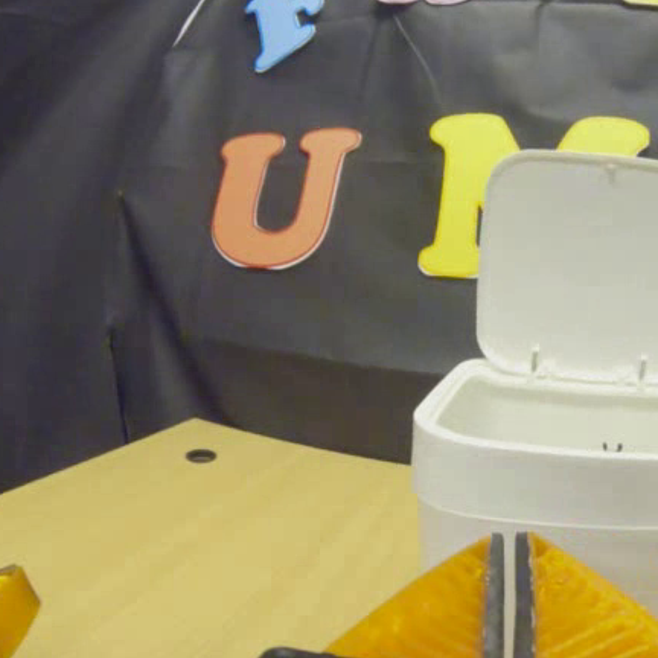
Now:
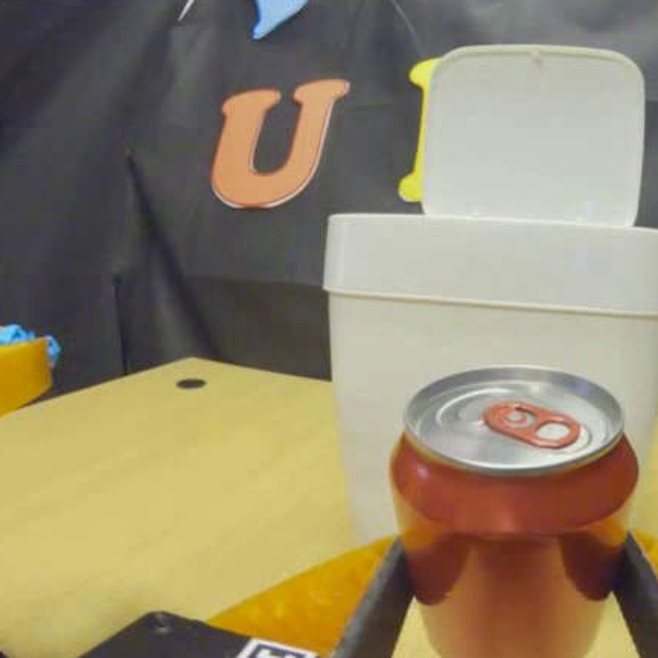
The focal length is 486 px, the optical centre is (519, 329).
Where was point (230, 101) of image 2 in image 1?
[230, 144]
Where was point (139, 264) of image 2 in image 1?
[135, 317]
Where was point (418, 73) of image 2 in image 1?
[439, 131]
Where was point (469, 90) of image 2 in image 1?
[539, 202]
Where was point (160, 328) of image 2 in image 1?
[159, 383]
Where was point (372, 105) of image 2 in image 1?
[387, 163]
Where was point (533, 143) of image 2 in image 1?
[604, 271]
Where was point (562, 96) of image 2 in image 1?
[637, 217]
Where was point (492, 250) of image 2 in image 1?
[623, 483]
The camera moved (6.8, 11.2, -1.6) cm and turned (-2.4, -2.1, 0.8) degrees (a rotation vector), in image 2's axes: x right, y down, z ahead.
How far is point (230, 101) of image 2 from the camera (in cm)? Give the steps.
Match in image 1: (230, 144)
Lens distortion: too large to triangulate
Estimated depth ≈ 80.9 cm
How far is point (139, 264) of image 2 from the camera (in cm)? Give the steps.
Match in image 1: (135, 317)
Lens distortion: too large to triangulate
Estimated depth ≈ 84.7 cm
